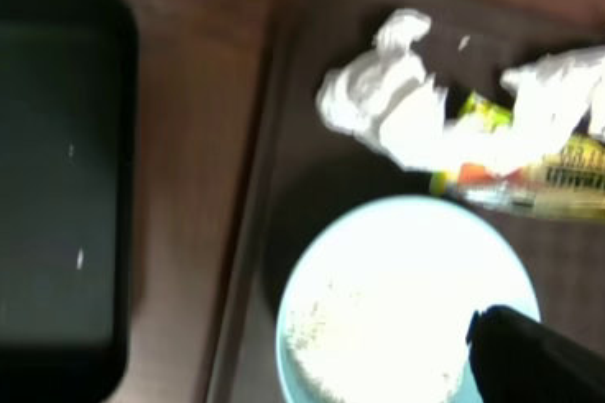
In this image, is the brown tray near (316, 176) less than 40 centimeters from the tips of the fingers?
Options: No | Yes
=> Yes
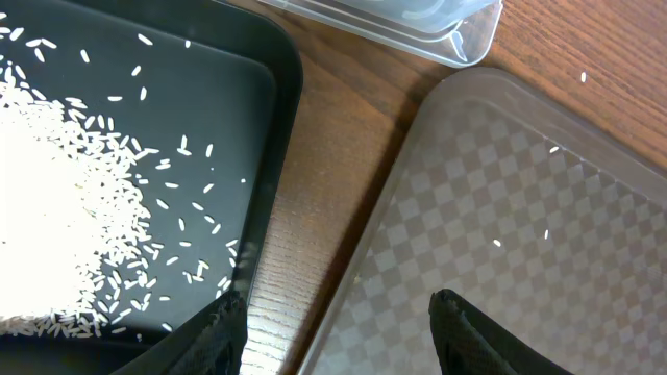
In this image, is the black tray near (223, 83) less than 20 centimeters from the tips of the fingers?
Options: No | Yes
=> Yes
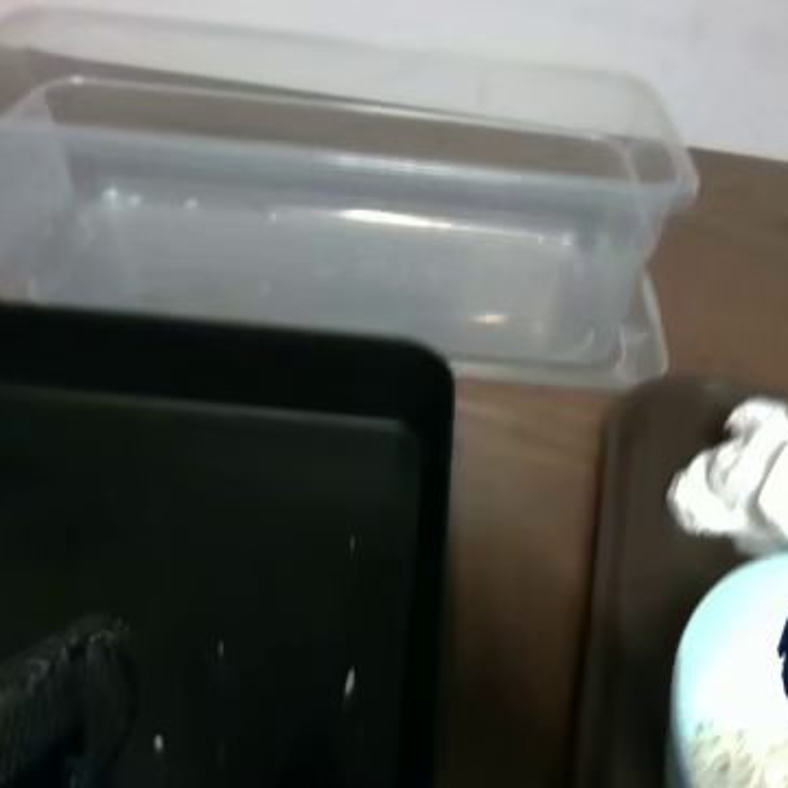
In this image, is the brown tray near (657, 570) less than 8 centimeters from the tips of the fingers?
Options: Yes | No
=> No
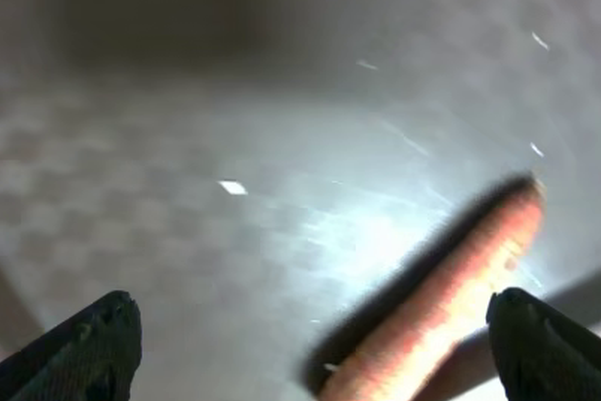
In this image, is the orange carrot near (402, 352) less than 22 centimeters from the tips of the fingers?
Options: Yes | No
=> Yes
